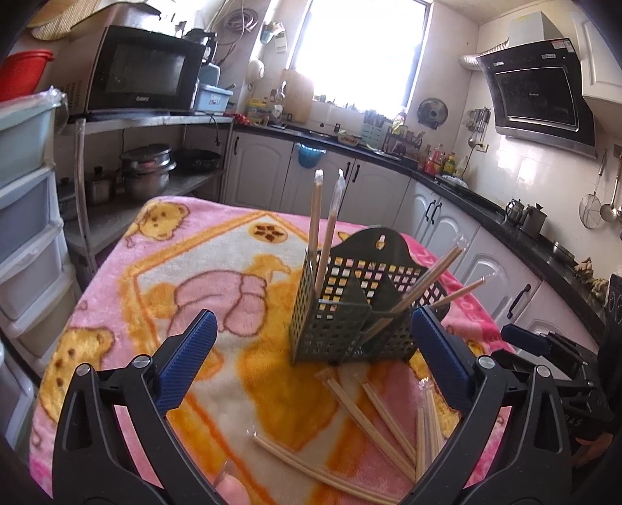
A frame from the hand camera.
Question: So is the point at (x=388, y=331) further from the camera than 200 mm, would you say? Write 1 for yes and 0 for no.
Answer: 1

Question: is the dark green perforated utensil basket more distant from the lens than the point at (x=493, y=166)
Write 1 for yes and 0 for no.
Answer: 0

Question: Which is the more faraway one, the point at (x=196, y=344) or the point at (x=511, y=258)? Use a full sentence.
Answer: Of the point at (x=196, y=344) and the point at (x=511, y=258), the more remote from the camera is the point at (x=511, y=258).

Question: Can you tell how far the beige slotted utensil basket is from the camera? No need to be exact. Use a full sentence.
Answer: I don't see a beige slotted utensil basket.

